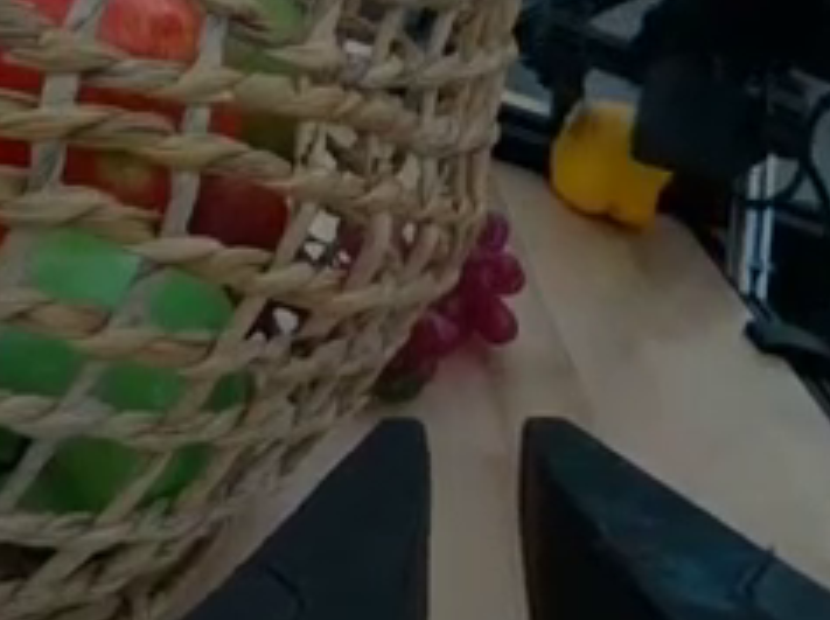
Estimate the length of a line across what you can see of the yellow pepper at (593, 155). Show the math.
Actual span ≈ 7.6 cm
Opposite edges: (553, 142), (666, 180)
Apparent span = √((666 - 553)² + (180 - 142)²) = 119 px
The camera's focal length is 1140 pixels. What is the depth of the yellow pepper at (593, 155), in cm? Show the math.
Depth = focal length × actual span / apparent span = 1140 × 7.6 / 119 = 72.8 cm
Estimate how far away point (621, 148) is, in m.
0.717
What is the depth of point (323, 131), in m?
0.246
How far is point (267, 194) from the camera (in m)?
0.235
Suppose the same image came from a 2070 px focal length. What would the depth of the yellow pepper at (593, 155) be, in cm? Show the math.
Depth = focal length × actual span / apparent span = 2070 × 7.6 / 119 = 132.2 cm
